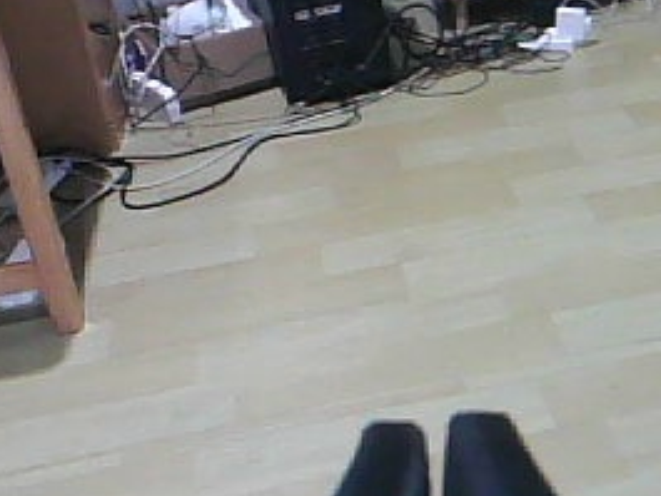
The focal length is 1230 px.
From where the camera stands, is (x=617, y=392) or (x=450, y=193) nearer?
(x=617, y=392)

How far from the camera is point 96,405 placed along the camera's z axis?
1.869 meters

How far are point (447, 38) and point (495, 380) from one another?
1491 mm

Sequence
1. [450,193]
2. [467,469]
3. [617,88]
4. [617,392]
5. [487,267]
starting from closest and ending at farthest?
[467,469] < [617,392] < [487,267] < [450,193] < [617,88]

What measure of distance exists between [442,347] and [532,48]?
1.272 metres

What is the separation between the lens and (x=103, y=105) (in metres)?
2.708

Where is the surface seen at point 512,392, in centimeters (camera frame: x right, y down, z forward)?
(25.3, 20.2, 170.6)

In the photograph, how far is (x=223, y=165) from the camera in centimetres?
259.3

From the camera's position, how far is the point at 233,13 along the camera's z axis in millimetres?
2948

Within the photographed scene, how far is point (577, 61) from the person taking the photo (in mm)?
2813

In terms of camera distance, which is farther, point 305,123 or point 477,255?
point 305,123

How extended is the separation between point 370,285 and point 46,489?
0.615m

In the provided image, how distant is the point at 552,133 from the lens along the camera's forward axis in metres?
2.470

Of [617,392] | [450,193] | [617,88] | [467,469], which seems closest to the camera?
[467,469]

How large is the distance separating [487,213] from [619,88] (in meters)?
0.606

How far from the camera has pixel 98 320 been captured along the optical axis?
2095 millimetres

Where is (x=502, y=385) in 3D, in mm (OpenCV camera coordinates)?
(243, 194, 1732)

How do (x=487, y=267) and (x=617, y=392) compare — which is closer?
(x=617, y=392)

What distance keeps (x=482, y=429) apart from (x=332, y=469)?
151.7cm

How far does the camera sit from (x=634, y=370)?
1.708 metres

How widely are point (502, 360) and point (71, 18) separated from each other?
1.308m

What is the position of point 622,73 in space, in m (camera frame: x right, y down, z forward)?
(0.650, -0.390, 2.690)

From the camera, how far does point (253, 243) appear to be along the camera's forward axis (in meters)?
2.247
